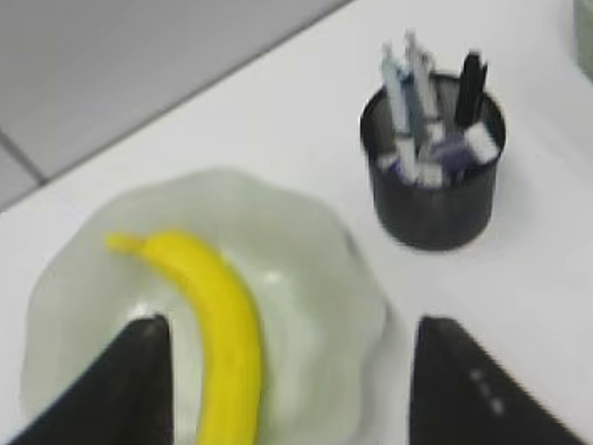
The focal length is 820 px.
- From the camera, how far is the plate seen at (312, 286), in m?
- 0.531 metres.
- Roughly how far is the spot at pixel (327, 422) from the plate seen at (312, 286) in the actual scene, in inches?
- 3.5 inches.
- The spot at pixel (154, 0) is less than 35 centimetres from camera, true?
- No.
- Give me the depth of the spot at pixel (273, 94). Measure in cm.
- 61.5 centimetres.
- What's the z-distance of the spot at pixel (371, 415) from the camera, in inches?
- 20.1 inches.
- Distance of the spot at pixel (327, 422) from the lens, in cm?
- 47.6 centimetres.
